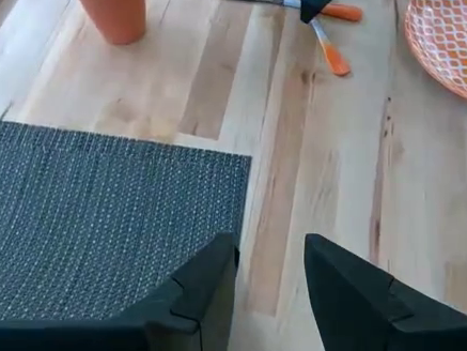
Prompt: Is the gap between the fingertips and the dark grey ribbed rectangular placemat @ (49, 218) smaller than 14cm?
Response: Nope.

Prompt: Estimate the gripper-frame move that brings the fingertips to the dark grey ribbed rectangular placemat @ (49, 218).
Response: 18.5cm to the left, 7.9cm down and 19.5cm forward.

